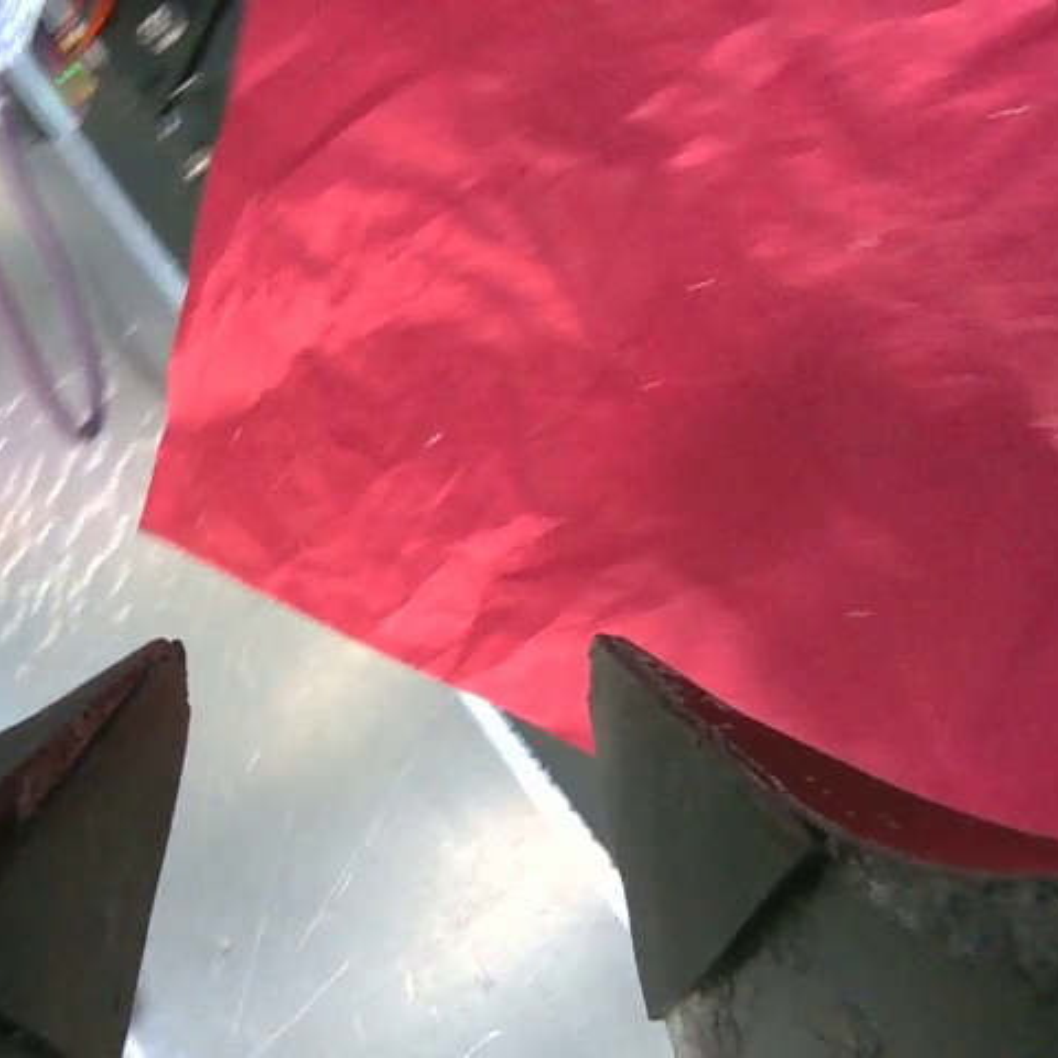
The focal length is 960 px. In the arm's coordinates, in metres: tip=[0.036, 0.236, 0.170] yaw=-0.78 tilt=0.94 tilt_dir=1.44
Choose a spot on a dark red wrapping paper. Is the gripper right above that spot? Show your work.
Dark red wrapping paper: at (750, 342)
Where the gripper would land: (753, 527)
Error right in the picture ≈ -0.005 m
Error up in the picture ≈ 0.052 m
Picture right, in the arm's axes = (cos(yaw), sin(yaw)) = (cos(-0.78), sin(-0.78)) = (0.711, -0.703)
Picture up, in the arm's axes = (-sin(yaw), cos(yaw)) = (0.703, 0.711)
Move = error right * picture right + error up * picture up = -0.005 * (0.711, -0.703) + 0.052 * (0.703, 0.711) = (0.033, 0.040) m
Target = tip + move = (0.036, 0.236) + (0.033, 0.040) = (0.069, 0.276) m
Length of the move = sqrt(0.033^2 + 0.040^2) = 0.052 m
Lined up (within 0.02 m)? 0.052 >= 0.02, so no
